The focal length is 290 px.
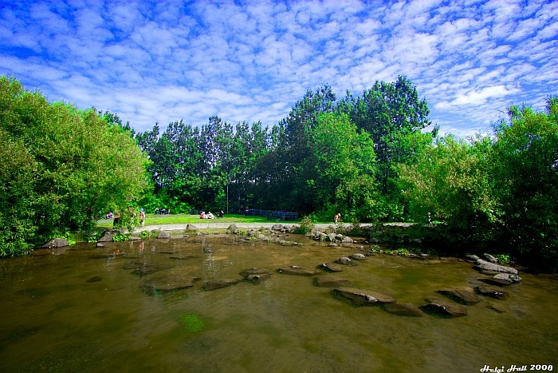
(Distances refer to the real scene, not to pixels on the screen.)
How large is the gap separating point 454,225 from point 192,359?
20674mm

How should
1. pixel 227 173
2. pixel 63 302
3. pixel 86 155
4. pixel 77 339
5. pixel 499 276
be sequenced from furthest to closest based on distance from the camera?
1. pixel 227 173
2. pixel 86 155
3. pixel 499 276
4. pixel 63 302
5. pixel 77 339

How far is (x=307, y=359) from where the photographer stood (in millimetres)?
7148

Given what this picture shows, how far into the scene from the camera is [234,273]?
14953mm

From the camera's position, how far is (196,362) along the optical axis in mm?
6879

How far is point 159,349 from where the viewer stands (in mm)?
7461

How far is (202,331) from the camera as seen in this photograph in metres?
8.49

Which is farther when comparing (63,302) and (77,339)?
(63,302)

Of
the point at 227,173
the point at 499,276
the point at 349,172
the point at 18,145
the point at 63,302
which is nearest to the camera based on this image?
the point at 63,302

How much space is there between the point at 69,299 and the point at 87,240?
15465mm

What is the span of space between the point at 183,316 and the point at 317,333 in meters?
4.43

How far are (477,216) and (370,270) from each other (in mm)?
10215

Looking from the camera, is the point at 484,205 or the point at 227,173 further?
the point at 227,173

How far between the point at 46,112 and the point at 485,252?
33833mm

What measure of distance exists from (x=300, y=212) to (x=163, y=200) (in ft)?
98.2

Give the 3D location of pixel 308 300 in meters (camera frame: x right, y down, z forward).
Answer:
(1.15, 4.50, 11.28)

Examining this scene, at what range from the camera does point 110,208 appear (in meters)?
25.0

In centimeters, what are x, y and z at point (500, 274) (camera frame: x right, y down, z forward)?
(1134, 450, 1464)

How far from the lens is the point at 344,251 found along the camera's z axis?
850 inches

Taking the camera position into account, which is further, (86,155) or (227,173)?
(227,173)

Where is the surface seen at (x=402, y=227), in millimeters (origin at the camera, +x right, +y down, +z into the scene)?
(13389, 4391, 30844)

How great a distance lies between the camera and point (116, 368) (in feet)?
21.6

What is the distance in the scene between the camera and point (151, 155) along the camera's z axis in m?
64.8
